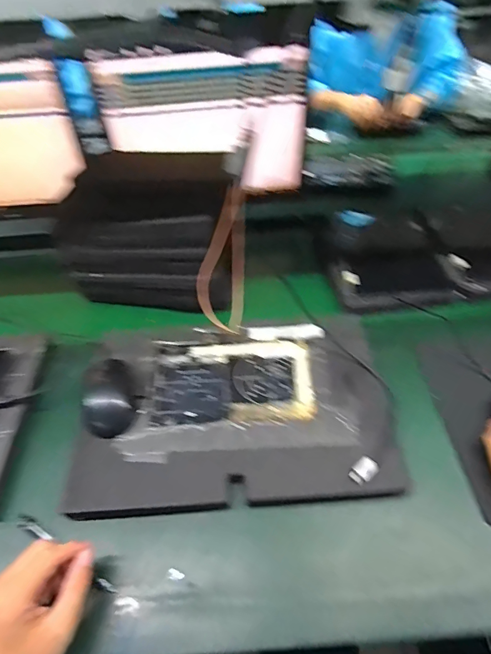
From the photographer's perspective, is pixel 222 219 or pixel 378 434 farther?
pixel 222 219

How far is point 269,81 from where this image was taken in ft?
2.150

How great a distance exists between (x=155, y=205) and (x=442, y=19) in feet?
3.597

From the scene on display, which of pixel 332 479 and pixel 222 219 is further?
pixel 222 219

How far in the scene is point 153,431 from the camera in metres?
0.481

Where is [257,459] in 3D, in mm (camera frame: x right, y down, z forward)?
(14, 153, 451)

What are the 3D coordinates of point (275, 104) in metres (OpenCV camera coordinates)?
(0.053, -0.387, 0.679)

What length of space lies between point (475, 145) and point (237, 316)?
2.954 ft

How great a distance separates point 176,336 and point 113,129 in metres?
0.400

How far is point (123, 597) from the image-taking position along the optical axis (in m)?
0.392

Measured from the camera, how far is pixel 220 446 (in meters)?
0.462

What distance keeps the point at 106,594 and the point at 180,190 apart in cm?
53.6

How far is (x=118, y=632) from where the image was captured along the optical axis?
37.7 cm

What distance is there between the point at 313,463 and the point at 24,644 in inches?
12.00

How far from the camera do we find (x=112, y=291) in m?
0.648

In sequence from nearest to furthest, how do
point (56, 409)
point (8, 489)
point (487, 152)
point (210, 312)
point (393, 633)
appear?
point (393, 633) → point (8, 489) → point (56, 409) → point (210, 312) → point (487, 152)

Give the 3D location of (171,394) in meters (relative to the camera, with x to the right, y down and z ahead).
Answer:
(-0.097, 0.089, 0.513)

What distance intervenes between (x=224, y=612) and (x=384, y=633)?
15.4 centimetres

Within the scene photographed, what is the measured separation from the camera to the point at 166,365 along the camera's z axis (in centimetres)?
54.8

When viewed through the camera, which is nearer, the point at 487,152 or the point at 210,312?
the point at 210,312

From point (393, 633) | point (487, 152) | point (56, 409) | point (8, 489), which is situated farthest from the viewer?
point (487, 152)

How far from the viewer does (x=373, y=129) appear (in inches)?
44.82

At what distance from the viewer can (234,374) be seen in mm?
534
